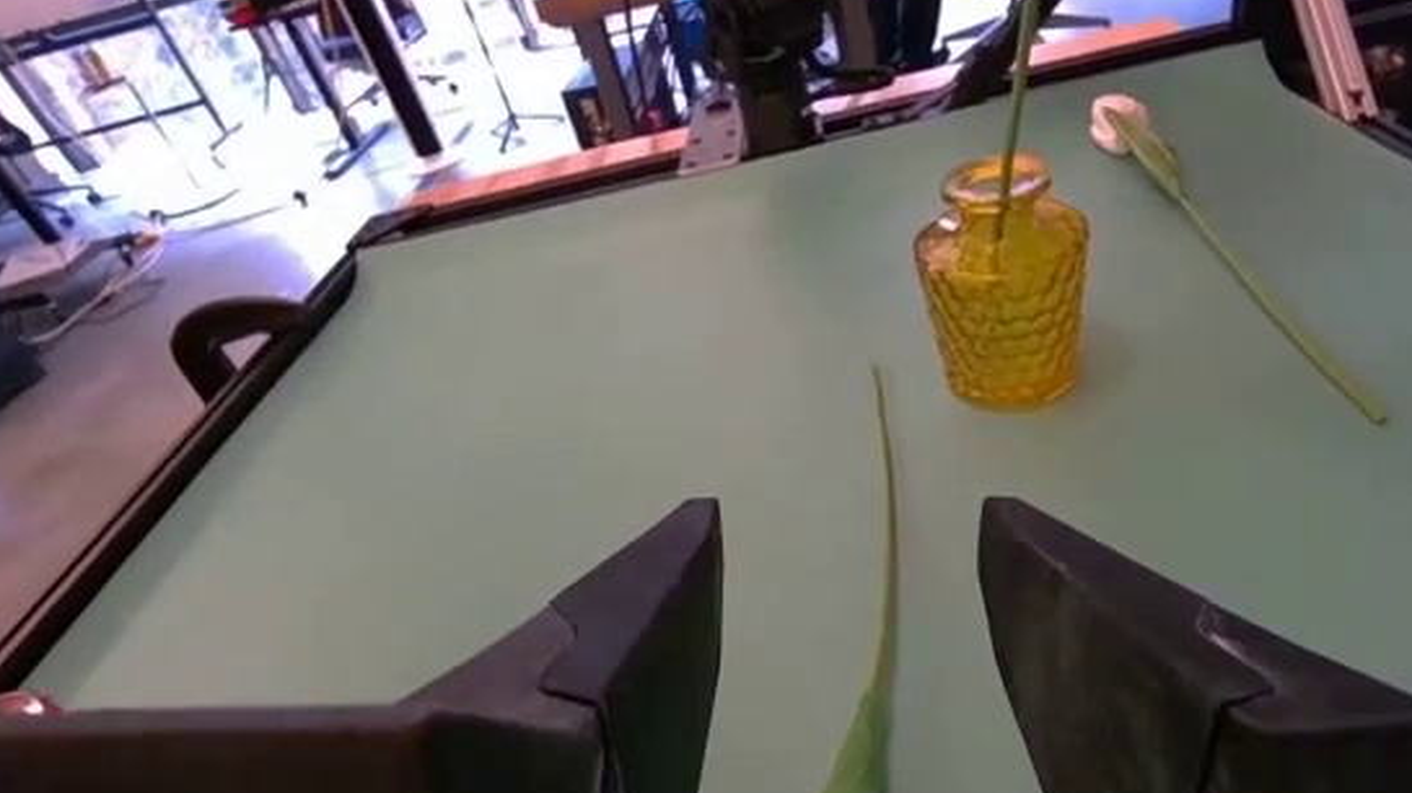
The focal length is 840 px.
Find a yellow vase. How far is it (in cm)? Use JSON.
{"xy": [1003, 268], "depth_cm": 33.9}
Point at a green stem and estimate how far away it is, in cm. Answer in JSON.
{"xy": [1353, 390], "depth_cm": 33.7}
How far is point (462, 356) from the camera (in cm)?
53.3
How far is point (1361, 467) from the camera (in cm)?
30.7
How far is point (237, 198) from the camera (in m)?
3.69
